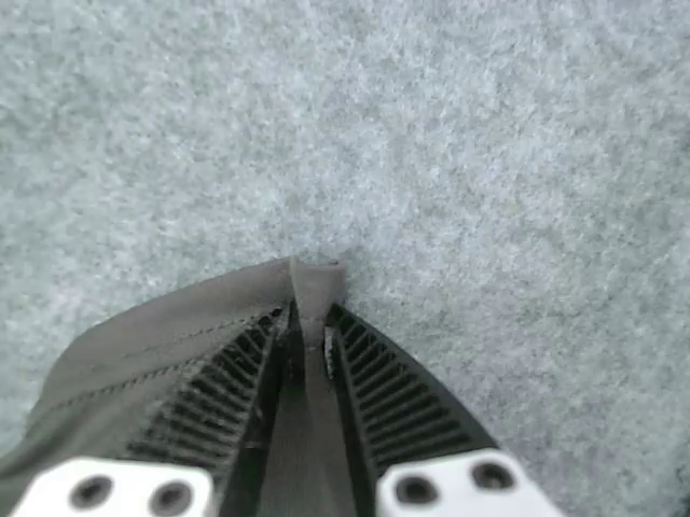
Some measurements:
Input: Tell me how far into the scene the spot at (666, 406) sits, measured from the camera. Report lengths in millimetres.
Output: I'd estimate 129 mm.
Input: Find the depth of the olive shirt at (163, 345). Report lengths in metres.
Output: The olive shirt at (163, 345) sits about 0.120 m away.
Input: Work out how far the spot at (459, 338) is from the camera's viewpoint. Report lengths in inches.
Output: 4.9 in or so.
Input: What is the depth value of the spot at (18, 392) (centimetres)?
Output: Somewhere near 12.1 cm.
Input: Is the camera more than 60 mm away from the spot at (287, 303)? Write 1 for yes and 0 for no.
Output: 1
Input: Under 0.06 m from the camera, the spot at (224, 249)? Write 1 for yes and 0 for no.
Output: 0
